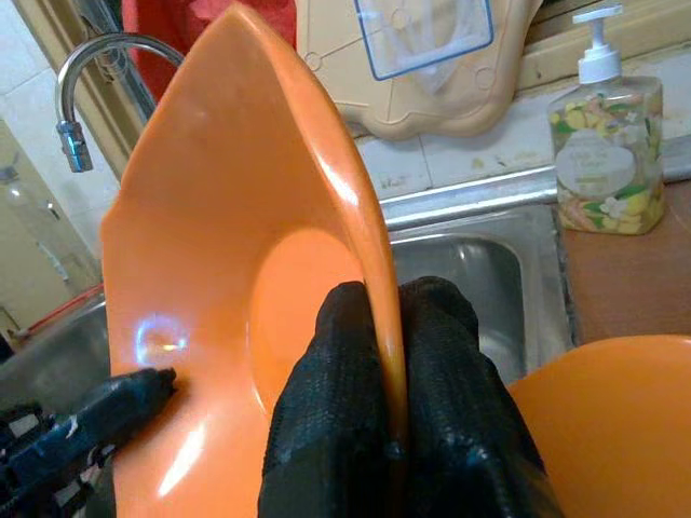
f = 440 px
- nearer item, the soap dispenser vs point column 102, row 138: soap dispenser
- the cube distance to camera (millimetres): not found
